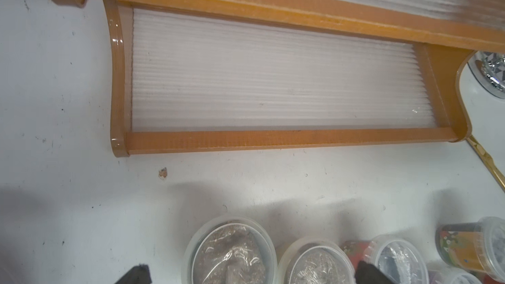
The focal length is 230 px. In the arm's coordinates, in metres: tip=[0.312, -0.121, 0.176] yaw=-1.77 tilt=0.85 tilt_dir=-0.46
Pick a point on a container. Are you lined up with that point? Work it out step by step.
Container: pixel (229, 259)
Spot straight below the gripper: (206, 249)
Offset right in the picture ~ 0.020 m
Offset up in the picture ~ -0.008 m
Picture right, in the arm's axes = (cos(yaw), sin(yaw)) = (cos(-1.77), sin(-1.77)) = (-0.198, -0.980)
Picture up, in the arm's axes = (-sin(yaw), cos(yaw)) = (0.980, -0.198)
Move = offset right * picture right + offset up * picture up = 0.020 * (-0.198, -0.980) + (-0.008) * (0.980, -0.198) = (-0.012, -0.018) m
Target = tip + move = (0.312, -0.121) + (-0.012, -0.018) = (0.300, -0.139) m
Length of the move = sqrt((-0.012)**2 + (-0.018)**2) = 0.022 m
Lined up (within 0.02 m)? 0.022 >= 0.02, so no
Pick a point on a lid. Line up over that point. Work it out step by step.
Lid: pixel (502, 247)
Spot straight below the gripper: (206, 249)
Offset right in the picture ~ 0.358 m
Offset up in the picture ~ -0.004 m
Picture right, in the arm's axes = (cos(yaw), sin(yaw)) = (cos(-1.77), sin(-1.77)) = (-0.198, -0.980)
Picture up, in the arm's axes = (-sin(yaw), cos(yaw)) = (0.980, -0.198)
Move = offset right * picture right + offset up * picture up = 0.358 * (-0.198, -0.980) + (-0.004) * (0.980, -0.198) = (-0.075, -0.350) m
Target = tip + move = (0.312, -0.121) + (-0.075, -0.350) = (0.237, -0.471) m
Length of the move = sqrt((-0.075)**2 + (-0.350)**2) = 0.358 m
Lined up before moving (within 0.02 m)? 0.358 >= 0.02, so no
